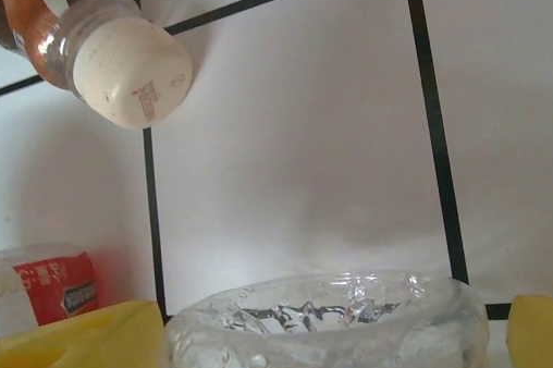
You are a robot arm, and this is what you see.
Tell me how much farther the gripper must advance to line up with the brown bottle seen at [84, 35]. Answer in a sentence. -> I'd say 2 inches.
how much do we shift the wrist sideways to center the fingers on the brown bottle seen at [84, 35]
Tell me briefly. -> About 3 inches to the left, I think.
